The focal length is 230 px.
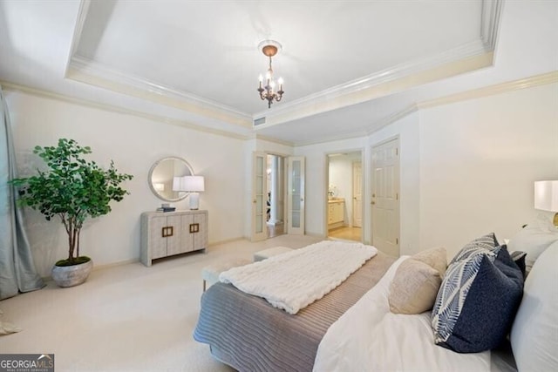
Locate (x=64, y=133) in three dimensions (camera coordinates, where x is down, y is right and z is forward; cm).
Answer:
(-71, -290, 309)

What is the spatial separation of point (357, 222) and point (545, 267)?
6.58 meters

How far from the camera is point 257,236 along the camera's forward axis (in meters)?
5.23

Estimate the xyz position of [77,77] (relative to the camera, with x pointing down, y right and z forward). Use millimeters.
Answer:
(-1273, -2357, 2674)

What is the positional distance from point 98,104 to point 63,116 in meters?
0.44

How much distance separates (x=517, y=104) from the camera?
2.57 m

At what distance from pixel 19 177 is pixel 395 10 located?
442cm

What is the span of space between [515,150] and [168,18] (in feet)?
12.6

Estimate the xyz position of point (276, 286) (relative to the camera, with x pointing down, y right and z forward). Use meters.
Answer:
(0.62, -0.01, 1.41)

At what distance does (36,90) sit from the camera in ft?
9.40

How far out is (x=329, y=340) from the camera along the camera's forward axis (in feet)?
3.30

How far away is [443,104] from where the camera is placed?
9.87 ft

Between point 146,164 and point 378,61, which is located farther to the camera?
point 146,164

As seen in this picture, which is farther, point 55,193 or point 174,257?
point 174,257

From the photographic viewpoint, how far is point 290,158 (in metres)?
6.02

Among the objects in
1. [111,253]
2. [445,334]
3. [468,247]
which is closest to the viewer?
[445,334]

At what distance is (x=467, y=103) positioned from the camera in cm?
285

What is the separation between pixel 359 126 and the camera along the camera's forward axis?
14.6 ft

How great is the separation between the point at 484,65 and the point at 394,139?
1555 millimetres

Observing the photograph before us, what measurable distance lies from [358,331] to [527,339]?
55cm

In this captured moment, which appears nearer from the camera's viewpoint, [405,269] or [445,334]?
[445,334]

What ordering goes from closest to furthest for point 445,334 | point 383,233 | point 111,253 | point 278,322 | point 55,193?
point 445,334 < point 278,322 < point 55,193 < point 111,253 < point 383,233

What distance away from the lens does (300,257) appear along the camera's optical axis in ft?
6.59
